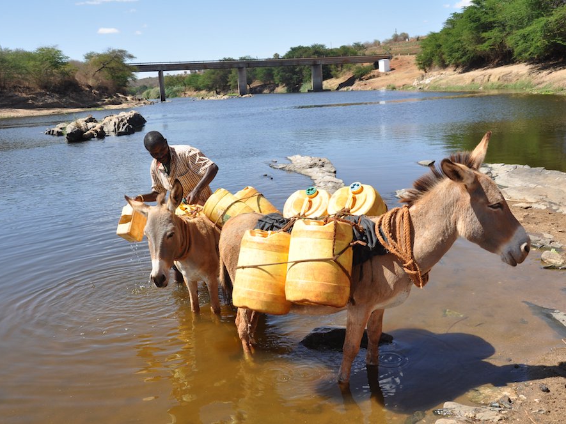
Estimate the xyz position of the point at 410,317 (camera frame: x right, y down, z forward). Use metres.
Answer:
(1.69, 1.39, 6.58)

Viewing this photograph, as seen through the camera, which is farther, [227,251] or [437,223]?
[227,251]

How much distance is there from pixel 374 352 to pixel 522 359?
1.54m

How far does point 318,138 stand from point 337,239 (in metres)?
24.5

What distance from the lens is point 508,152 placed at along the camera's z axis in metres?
18.0

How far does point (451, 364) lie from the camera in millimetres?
5375

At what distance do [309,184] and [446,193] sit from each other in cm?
1084

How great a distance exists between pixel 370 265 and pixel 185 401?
2439 mm

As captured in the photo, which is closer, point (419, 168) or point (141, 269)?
point (141, 269)

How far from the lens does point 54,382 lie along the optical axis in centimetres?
568

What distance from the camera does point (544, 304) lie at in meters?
6.39

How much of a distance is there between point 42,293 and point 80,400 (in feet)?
11.9

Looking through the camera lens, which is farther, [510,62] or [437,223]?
[510,62]

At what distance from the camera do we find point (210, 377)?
5.67 meters

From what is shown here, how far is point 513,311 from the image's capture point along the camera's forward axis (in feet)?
20.6

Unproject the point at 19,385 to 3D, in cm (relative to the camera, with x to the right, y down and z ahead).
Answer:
(-300, 198, 567)

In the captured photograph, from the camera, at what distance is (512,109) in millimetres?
33218

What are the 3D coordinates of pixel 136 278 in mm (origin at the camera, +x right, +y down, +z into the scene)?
(-2582, 1178, 8768)

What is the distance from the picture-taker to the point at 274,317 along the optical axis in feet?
23.8

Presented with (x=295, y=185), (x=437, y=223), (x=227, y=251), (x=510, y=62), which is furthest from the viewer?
(x=510, y=62)

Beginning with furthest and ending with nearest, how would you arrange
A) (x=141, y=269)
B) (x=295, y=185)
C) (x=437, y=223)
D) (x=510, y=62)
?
1. (x=510, y=62)
2. (x=295, y=185)
3. (x=141, y=269)
4. (x=437, y=223)

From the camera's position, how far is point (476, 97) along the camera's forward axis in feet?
159

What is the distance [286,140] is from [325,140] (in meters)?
2.79
